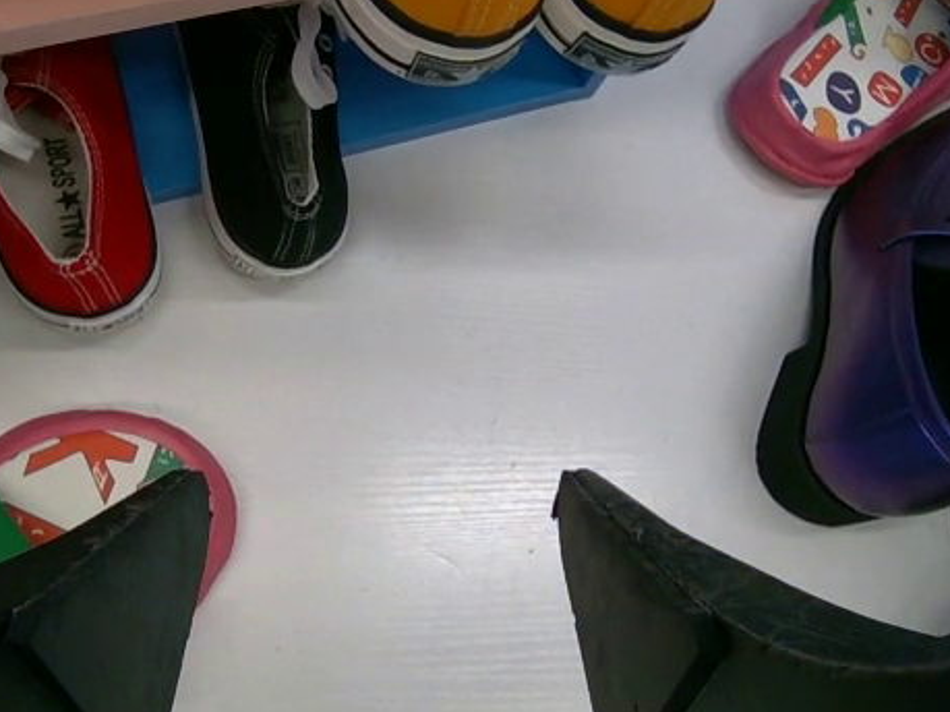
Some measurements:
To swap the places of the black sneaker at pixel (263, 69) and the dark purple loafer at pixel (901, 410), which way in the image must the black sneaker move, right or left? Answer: right
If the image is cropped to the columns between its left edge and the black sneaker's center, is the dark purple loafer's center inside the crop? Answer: no
